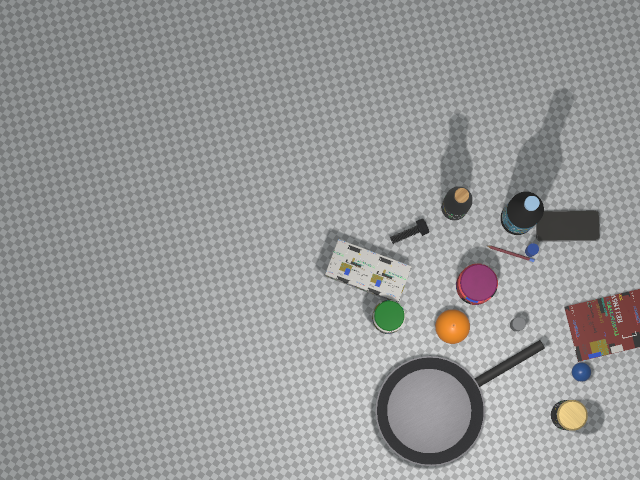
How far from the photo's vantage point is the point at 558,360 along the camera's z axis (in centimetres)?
402.8

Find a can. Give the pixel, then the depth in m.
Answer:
[569, 415], 3.895 m

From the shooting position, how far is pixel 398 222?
4.059m

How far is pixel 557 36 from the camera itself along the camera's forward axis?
4.096 meters

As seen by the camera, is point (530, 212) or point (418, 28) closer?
point (530, 212)

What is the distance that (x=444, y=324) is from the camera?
3971 mm

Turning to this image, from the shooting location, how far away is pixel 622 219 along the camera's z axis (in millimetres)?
4057

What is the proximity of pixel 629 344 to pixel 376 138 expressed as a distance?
72.6cm

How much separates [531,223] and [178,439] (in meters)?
0.914

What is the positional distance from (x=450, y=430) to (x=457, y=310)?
0.267 m

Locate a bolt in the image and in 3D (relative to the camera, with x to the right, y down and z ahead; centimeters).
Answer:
(414, 230), at (21.0, -2.1, 403.5)

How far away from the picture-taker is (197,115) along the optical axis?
4.085 m

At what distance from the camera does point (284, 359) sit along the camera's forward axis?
4.032 metres

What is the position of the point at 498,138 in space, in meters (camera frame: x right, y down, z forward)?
(0.401, -0.228, 4.075)

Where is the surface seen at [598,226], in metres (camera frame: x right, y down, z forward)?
(0.621, -0.030, 4.047)

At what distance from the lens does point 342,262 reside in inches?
157.14

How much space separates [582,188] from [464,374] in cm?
49.7
